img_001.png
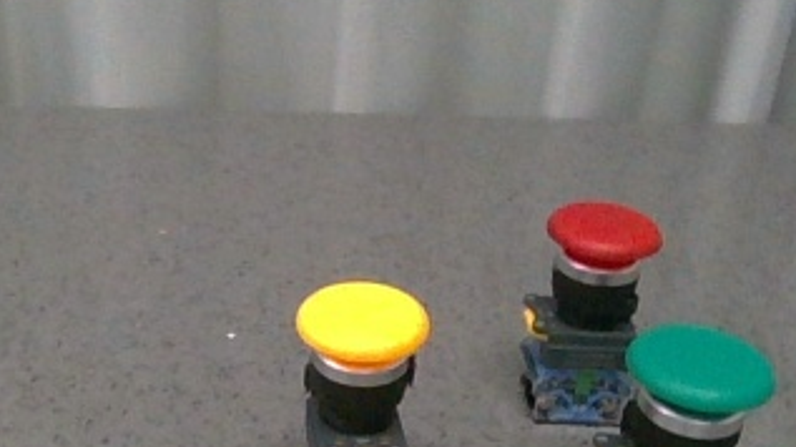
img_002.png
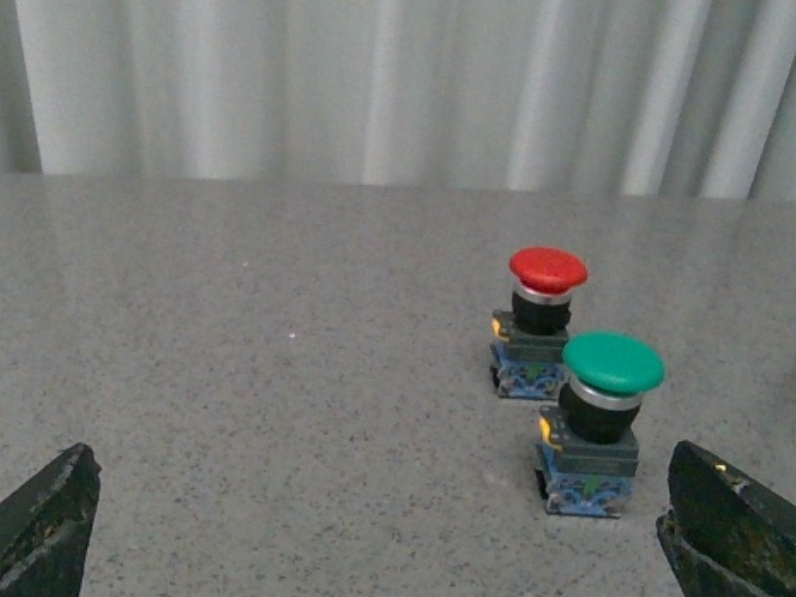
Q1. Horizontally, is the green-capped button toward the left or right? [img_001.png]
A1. right

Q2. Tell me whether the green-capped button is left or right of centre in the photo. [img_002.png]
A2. right

